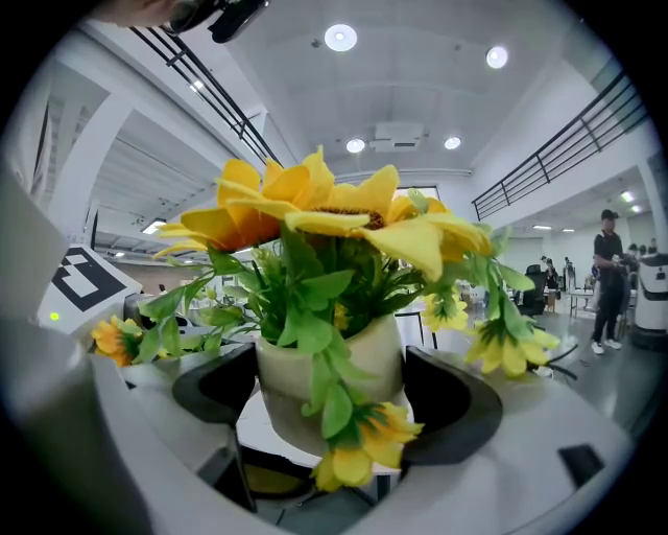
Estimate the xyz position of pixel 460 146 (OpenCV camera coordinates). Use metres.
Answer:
(3.843, -3.668, 3.305)

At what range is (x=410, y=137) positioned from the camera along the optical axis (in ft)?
11.03

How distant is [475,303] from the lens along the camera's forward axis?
11.184 feet

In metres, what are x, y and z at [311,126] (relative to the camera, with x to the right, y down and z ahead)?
(-0.614, -3.813, 3.423)

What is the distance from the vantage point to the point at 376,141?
3.65 m

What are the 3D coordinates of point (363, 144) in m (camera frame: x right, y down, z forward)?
(0.783, -3.263, 3.537)

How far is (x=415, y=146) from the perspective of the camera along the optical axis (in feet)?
11.66

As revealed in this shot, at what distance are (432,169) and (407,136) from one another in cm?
150.9

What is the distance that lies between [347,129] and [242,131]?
3040 millimetres

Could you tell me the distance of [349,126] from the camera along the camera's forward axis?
337.9 cm

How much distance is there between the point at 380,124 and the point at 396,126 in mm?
427

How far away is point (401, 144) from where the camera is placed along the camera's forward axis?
3600mm

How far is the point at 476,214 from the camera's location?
13.098ft

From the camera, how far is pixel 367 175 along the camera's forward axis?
175.40 inches

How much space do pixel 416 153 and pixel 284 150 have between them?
384.7cm

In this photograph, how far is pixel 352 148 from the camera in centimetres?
371.6

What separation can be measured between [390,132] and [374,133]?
454mm
